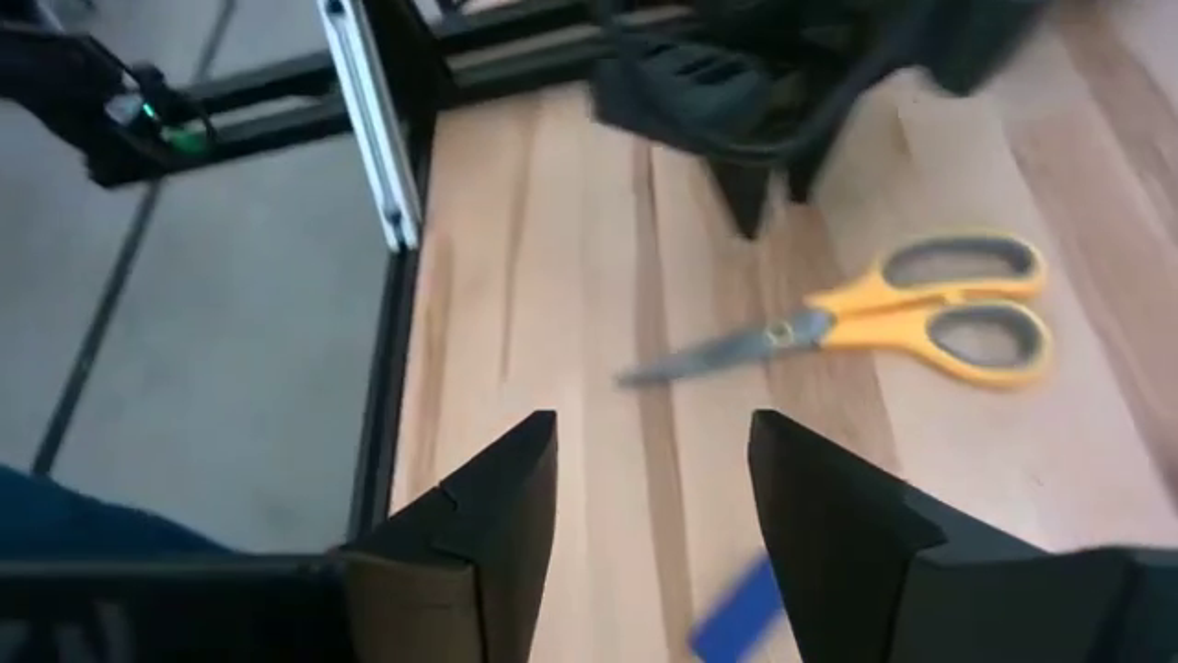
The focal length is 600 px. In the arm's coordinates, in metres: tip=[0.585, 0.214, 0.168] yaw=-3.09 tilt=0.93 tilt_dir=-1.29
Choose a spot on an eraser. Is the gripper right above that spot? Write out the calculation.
Eraser: at (740, 604)
Where the gripper would land: (734, 573)
Gap right in the image: about 0.001 m
Gap up in the image: about -0.012 m
Image right, in the arm's axes = (cos(yaw), sin(yaw)) = (cos(-3.09), sin(-3.09)) = (-0.999, -0.052)
Image up, in the arm's axes = (-sin(yaw), cos(yaw)) = (0.052, -0.999)
Move = gap right * image right + gap up * image up = 0.001 * (-0.999, -0.052) + (-0.012) * (0.052, -0.999) = (-0.002, 0.012) m
New position = tip + move = (0.585, 0.214) + (-0.002, 0.012) = (0.583, 0.226) m
Distance to move = sqrt((-0.002)^2 + 0.012^2) = 0.012 m
Lined up (within 0.02 m)? 0.012 < 0.02, so yes
